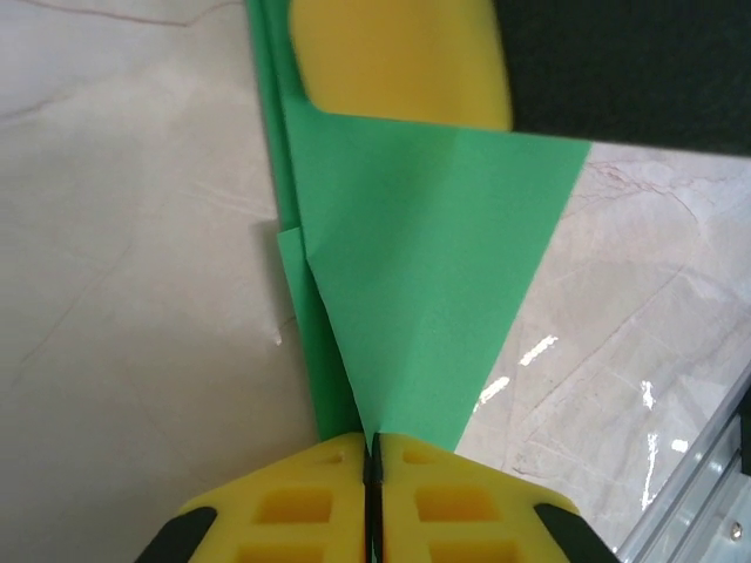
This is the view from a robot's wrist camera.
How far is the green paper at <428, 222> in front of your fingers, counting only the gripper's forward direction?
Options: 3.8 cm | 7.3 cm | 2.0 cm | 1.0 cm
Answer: 2.0 cm
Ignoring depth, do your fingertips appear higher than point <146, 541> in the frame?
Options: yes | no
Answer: yes
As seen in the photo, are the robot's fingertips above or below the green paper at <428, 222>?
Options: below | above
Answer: below
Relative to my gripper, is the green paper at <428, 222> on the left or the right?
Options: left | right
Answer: right
